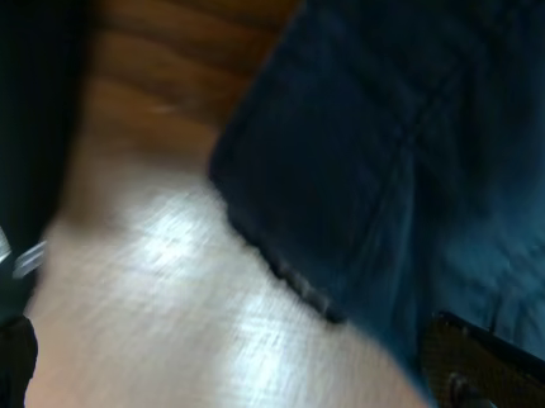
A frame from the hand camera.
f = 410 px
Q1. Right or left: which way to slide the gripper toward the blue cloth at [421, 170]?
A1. Right.

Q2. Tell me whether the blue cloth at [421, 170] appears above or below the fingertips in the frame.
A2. Above.

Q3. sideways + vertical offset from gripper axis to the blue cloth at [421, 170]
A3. 5.2 centimetres to the right, 2.9 centimetres up.

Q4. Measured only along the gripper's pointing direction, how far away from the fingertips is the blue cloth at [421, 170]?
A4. 3.1 centimetres.

